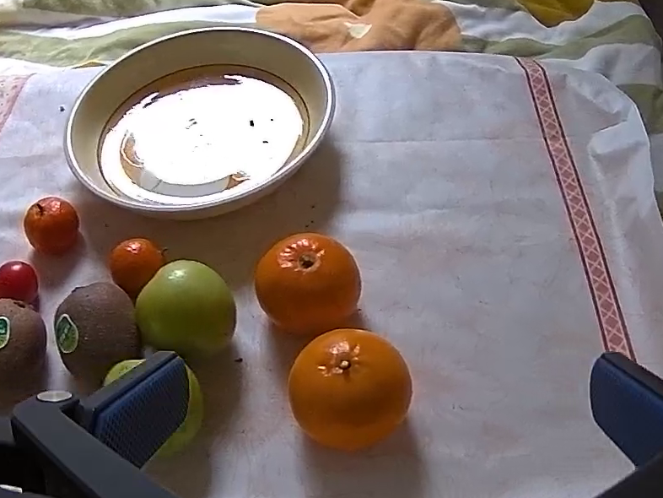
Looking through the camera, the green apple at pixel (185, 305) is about 32.2 cm away.
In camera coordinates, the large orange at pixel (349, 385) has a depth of 29.1 cm.
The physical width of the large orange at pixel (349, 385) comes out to 6.1 cm.
